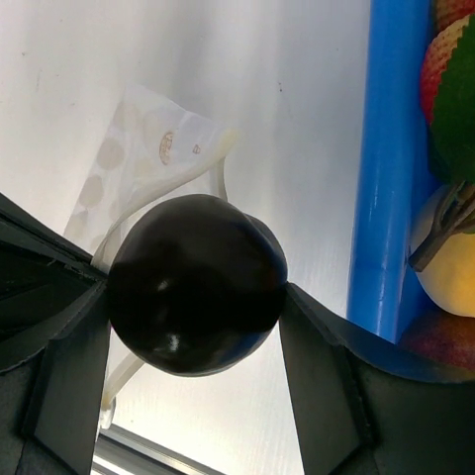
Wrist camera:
**Question:** gripper aperture needed for the dark purple-black round fruit at x=194, y=289? Report lengths in mm.
**Answer:** 59 mm

**Question:** How far does the dark purple-black round fruit at x=194, y=289 sit from the blue tray at x=386, y=299? Report lengths in mm.
**Answer:** 75 mm

**Question:** Compare the blue tray at x=386, y=299 with the dark purple-black round fruit at x=194, y=289: which one is closer to the camera?
**Answer:** The dark purple-black round fruit

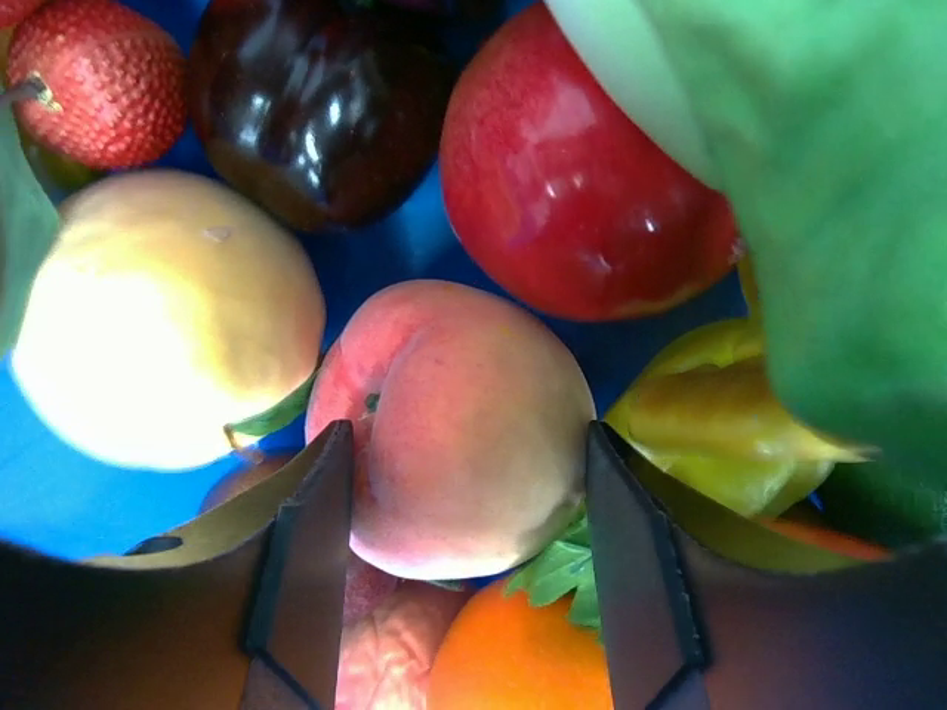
**Question:** gripper aperture needed for the food at x=465, y=398? Report lengths in mm.
**Answer:** 72 mm

**Question:** How far does the glossy blackish fruit at x=320, y=99 sit from the food at x=465, y=398? Report lengths in mm.
**Answer:** 73 mm

